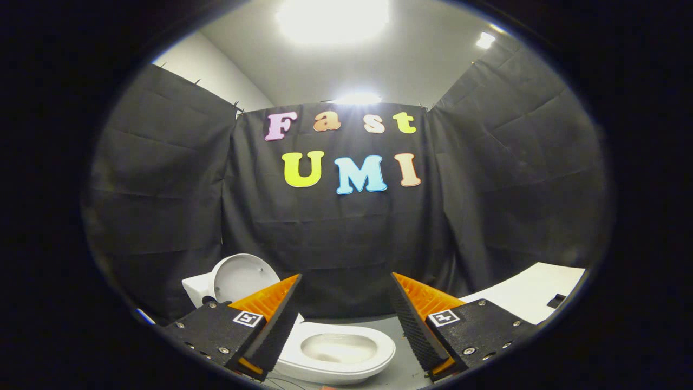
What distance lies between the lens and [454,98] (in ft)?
3.270

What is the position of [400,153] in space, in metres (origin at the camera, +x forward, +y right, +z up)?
(1.329, 0.392, 0.448)

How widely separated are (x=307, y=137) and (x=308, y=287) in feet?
4.318

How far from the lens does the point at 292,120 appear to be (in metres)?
1.415

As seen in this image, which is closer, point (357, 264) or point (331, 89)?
point (357, 264)

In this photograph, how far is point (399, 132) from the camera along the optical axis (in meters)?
1.391

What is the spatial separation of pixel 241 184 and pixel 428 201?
1.402 m

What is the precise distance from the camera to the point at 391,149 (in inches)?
52.59

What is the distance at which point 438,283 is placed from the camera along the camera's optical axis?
40.48 inches

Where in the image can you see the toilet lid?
[238, 277]

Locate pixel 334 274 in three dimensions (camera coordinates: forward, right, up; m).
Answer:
(1.061, -0.109, -0.537)

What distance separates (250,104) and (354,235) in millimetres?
2798

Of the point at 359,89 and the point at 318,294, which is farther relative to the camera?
the point at 359,89

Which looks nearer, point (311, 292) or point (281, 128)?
point (311, 292)

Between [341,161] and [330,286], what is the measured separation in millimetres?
1010

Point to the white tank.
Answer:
(196, 288)

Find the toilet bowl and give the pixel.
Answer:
[338, 349]

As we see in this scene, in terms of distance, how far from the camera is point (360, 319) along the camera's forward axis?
98.2 cm

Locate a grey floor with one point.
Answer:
(403, 368)

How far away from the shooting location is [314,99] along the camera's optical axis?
107.45 inches

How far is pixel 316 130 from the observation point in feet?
4.547
